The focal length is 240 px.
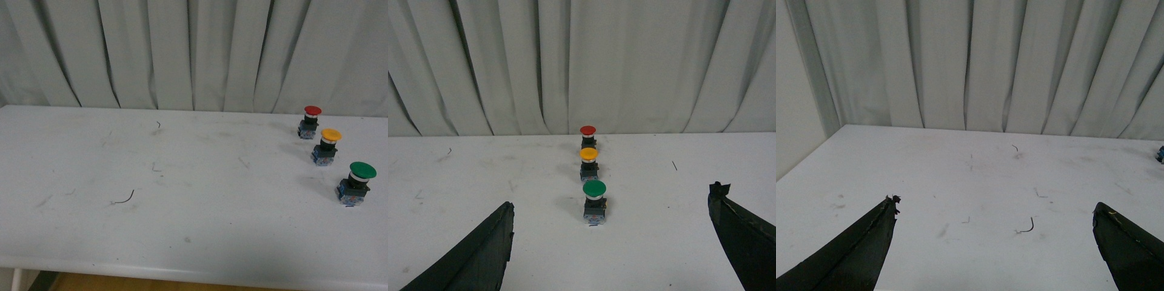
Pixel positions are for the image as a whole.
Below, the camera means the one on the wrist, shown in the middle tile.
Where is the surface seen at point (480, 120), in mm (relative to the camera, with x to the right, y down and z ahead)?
(-294, -79, 694)

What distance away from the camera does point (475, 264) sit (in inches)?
2.74

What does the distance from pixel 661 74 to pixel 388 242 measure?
65.9 centimetres

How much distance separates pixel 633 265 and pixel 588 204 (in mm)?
116

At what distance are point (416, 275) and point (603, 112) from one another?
0.523 metres

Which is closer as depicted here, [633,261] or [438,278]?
[438,278]

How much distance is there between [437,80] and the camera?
0.616 meters

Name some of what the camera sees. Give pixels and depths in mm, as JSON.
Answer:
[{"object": "yellow button", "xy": [588, 162], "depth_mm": 487}]

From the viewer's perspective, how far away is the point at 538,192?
508mm

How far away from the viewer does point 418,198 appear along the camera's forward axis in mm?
501

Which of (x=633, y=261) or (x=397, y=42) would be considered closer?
(x=633, y=261)

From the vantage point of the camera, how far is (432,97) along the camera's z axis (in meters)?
0.650

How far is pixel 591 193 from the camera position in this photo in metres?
0.397

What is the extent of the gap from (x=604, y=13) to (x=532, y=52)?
18.3 centimetres

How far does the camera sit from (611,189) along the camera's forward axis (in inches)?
20.00

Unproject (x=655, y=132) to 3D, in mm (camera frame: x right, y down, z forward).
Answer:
(213, -49, 706)

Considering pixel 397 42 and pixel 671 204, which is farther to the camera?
pixel 397 42

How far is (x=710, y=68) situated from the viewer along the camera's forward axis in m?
0.582
